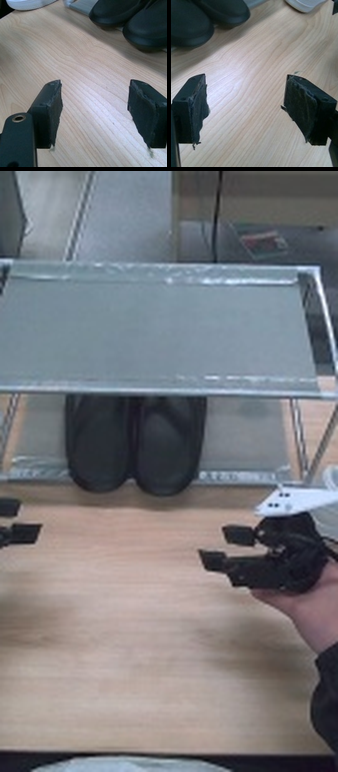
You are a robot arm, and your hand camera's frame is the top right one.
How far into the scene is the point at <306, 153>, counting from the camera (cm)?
Roughly 22.3 centimetres.

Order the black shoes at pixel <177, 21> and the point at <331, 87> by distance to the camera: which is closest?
The black shoes at pixel <177, 21> is the nearer one.

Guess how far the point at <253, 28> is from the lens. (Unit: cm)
Depth: 31.4 centimetres.

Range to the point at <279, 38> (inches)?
It's roughly 13.0 inches from the lens.

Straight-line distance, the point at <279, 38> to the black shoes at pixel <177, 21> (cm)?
About 20.8 centimetres, straight-line.

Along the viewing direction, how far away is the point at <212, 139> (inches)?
7.1 inches or so.

